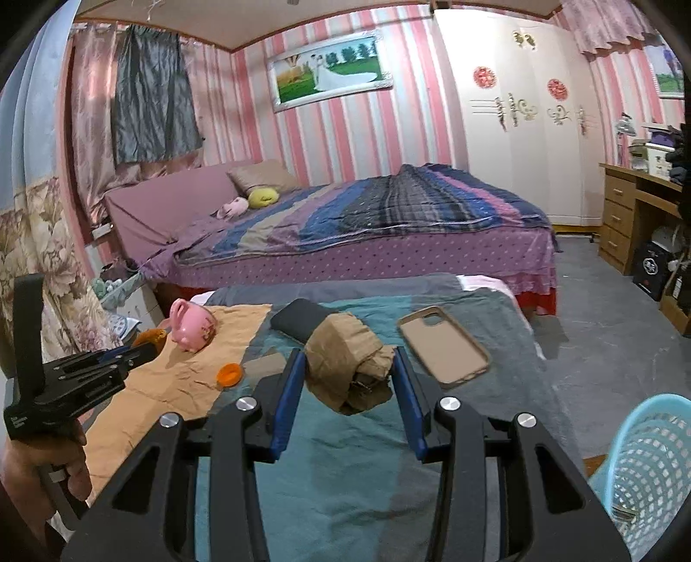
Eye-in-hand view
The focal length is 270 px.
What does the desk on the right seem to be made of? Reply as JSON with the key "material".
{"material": "wood"}
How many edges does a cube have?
A cube has 12 edges.
what is distance of point 331,137 to the camera
Tell me briefly.
I'd say 255.2cm.
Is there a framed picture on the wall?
Yes, above the bed.
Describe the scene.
A gripper with blue-tipped jaws holds a crumpled brown item above a surface covered with teal, grey and orange cloth, where a pink pitcher-like object and a phone case also lie. Behind it is a bedroom with a large bed, pink striped wallpaper and a tall white wardrobe. Another gripper, held by a hand, is visible on the left.
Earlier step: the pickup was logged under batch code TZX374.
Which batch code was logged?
Batch code TZX374.
